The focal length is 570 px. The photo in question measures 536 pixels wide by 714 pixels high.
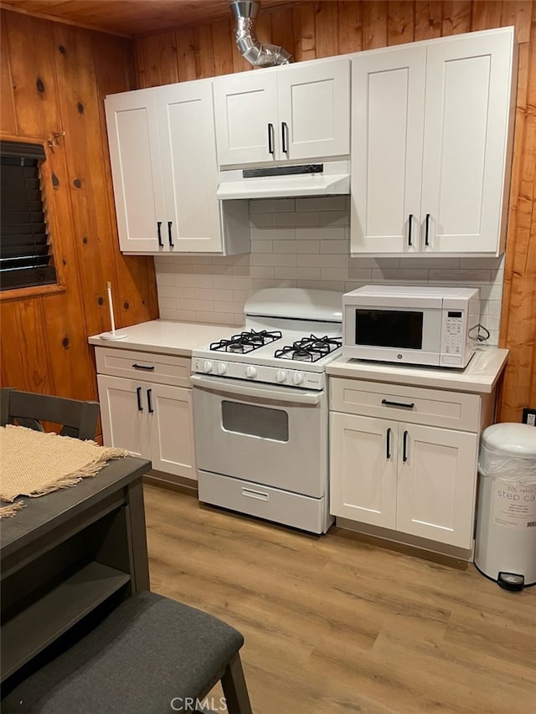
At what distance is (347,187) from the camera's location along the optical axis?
2.80 m

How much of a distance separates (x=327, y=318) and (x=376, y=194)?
2.52 ft

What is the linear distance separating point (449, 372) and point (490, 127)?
1.07 metres

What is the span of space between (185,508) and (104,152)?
2.22 m

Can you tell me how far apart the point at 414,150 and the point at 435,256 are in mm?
499

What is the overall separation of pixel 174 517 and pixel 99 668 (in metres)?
1.83

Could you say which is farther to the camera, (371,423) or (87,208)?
(87,208)

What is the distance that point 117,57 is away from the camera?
3.51 metres

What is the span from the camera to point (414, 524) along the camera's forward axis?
106 inches

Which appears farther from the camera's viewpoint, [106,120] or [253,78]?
[106,120]

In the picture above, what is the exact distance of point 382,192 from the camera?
108 inches

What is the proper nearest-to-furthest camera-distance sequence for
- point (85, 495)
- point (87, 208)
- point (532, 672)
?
1. point (85, 495)
2. point (532, 672)
3. point (87, 208)

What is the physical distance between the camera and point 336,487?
2863 millimetres

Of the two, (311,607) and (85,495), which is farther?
(311,607)

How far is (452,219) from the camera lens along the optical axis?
2.61m

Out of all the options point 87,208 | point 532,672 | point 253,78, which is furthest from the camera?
point 87,208

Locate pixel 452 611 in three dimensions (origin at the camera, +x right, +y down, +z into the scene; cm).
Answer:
(77, 106, 237)

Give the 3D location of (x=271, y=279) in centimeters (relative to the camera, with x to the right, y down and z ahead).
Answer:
(2, -48, 352)

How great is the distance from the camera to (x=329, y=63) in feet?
8.89

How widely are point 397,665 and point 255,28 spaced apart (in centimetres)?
316

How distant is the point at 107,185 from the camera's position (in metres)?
3.56

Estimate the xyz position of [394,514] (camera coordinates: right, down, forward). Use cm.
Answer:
(61, 76, 273)

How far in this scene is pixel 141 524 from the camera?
1.66 metres
